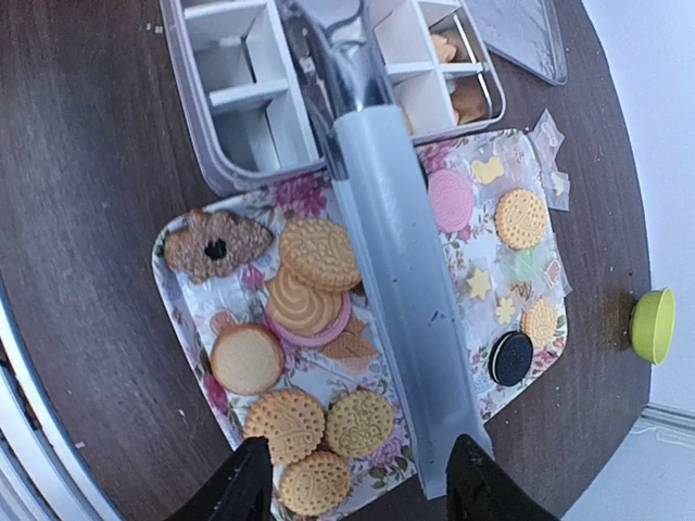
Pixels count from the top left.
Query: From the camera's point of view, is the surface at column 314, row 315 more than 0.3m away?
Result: no
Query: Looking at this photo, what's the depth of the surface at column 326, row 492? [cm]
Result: Around 20cm.
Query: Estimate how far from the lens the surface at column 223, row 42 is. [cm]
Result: The depth is 16cm.
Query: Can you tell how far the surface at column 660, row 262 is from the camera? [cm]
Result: Approximately 46cm.
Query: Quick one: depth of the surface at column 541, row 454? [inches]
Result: The depth is 13in.
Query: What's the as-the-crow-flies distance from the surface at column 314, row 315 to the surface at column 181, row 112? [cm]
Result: ~13cm
